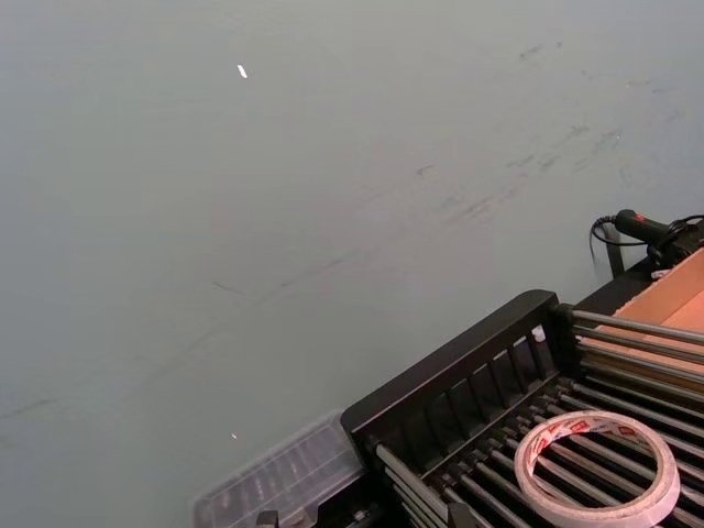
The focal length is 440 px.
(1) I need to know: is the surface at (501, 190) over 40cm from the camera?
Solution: yes
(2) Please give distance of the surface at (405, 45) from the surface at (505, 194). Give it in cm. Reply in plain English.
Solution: The segment joining the surface at (405, 45) and the surface at (505, 194) has a length of 21.9cm.
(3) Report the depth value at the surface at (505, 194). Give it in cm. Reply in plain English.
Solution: Along the camera's viewing axis, the surface at (505, 194) is 54.0cm out.
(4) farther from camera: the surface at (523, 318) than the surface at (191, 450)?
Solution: no
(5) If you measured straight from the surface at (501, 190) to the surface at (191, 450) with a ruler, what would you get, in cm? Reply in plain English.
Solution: As the crow flies, the surface at (501, 190) to the surface at (191, 450) is 46.6cm.
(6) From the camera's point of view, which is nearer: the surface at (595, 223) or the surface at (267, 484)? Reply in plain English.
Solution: Of the surface at (267, 484) and the surface at (595, 223), the one nearer the lens is the surface at (267, 484).
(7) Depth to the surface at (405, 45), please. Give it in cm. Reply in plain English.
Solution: Looking through the camera, the surface at (405, 45) is about 42.6cm away.
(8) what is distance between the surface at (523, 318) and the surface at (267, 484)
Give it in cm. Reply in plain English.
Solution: The surface at (523, 318) and the surface at (267, 484) sit about 30.8cm from each other.
